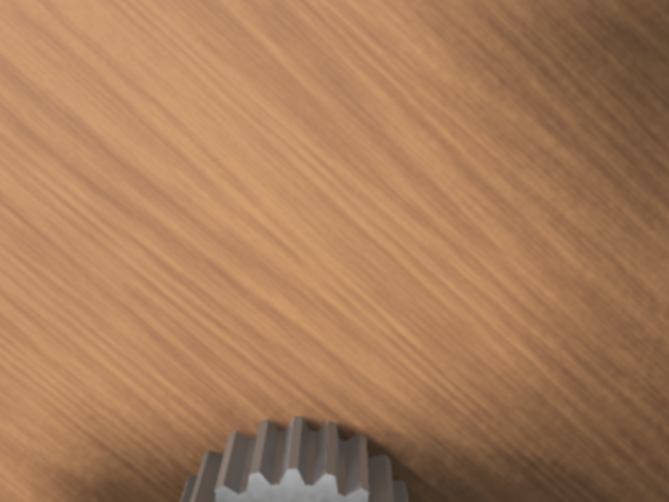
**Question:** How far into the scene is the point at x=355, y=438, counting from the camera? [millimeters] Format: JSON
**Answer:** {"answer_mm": 180}

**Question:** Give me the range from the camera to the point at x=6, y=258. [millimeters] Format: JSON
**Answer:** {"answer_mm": 175}

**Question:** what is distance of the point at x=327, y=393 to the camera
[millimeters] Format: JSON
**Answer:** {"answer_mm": 179}

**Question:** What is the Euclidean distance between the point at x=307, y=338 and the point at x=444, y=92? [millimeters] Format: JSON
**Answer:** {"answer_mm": 43}

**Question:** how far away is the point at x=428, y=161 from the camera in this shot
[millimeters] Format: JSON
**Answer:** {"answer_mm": 171}

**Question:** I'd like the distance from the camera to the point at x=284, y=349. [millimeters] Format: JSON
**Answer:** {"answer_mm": 178}

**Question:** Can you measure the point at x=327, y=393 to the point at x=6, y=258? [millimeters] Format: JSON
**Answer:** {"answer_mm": 53}

